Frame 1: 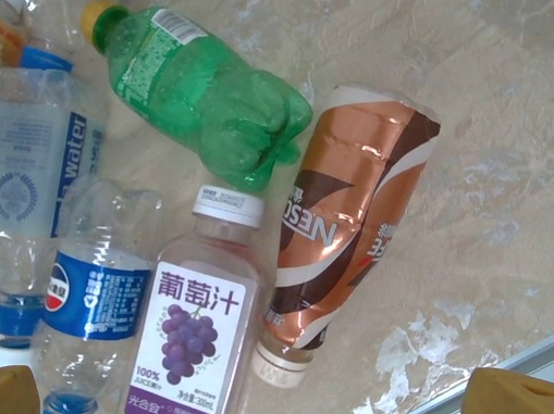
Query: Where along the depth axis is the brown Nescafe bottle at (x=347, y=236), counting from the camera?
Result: The camera is 0.205 m from the brown Nescafe bottle at (x=347, y=236).
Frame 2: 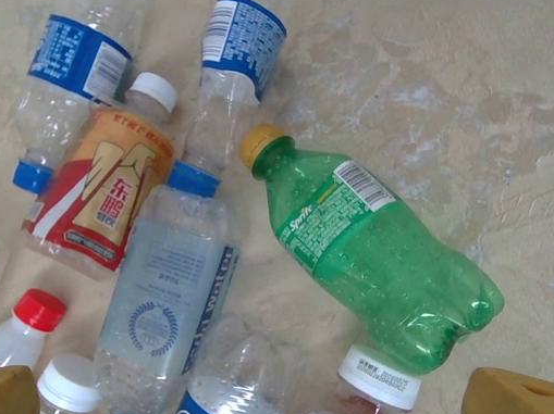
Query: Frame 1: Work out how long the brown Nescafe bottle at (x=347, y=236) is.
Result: It comes to about 0.163 m.
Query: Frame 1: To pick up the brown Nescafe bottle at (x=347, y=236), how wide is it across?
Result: 0.053 m
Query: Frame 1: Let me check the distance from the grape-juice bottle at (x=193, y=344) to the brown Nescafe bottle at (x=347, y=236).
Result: It's about 0.104 m.
